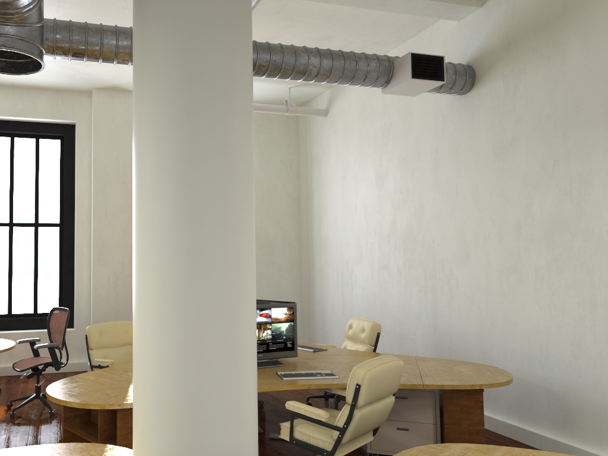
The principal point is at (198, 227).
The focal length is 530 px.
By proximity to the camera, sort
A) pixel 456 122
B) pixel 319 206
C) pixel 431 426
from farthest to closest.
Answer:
pixel 319 206
pixel 456 122
pixel 431 426

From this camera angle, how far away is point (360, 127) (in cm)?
757

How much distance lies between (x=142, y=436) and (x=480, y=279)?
4.61 meters

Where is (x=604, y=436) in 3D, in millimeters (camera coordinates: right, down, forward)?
(3230, 1663, 4197)

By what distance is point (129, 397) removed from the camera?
3741 millimetres

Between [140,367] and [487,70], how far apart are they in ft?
16.5

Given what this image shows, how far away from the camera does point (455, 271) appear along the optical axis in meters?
5.77

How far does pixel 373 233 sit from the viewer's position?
7249 mm

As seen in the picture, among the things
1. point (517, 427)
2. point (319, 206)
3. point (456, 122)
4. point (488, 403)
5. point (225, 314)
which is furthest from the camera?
point (319, 206)

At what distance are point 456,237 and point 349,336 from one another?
1.66m

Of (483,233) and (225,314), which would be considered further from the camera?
(483,233)

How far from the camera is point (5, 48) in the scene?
352 cm

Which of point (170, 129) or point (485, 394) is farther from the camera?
point (485, 394)

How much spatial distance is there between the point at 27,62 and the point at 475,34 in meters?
4.53

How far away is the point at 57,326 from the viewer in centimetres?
631

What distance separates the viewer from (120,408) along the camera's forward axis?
359cm

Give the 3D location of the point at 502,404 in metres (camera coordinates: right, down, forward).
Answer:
(2.97, 1.72, 5.14)

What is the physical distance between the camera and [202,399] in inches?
77.1

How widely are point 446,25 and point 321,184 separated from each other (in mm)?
3251

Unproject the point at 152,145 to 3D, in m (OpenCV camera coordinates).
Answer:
(-0.18, -0.32, 2.07)

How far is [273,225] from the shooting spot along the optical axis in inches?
365

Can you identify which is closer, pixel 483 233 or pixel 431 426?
pixel 431 426

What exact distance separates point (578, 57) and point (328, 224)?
14.3 feet
